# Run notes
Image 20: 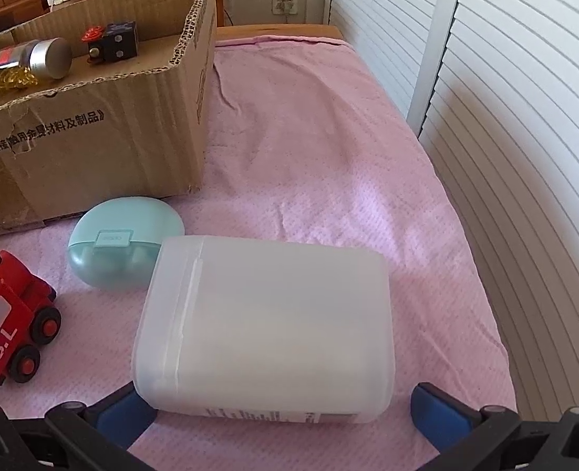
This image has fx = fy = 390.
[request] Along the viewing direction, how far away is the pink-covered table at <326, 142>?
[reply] about 245 millimetres
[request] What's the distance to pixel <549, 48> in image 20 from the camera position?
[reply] about 295 millimetres
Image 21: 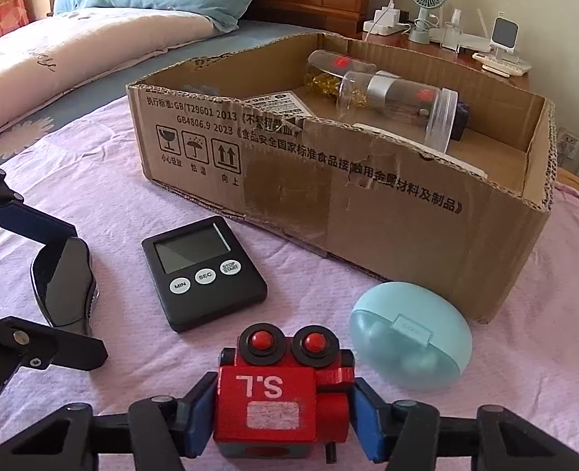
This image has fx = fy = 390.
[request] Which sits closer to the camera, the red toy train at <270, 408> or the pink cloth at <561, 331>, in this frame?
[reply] the red toy train
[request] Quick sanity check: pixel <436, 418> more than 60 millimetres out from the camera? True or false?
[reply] true
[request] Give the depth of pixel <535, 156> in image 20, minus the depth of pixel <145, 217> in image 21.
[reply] 103 millimetres
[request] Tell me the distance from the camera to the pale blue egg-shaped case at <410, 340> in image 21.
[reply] about 158 millimetres
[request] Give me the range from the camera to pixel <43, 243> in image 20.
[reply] about 191 millimetres
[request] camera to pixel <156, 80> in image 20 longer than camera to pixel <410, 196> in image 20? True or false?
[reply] false
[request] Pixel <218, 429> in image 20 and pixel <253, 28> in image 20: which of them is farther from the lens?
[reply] pixel <253, 28> in image 20
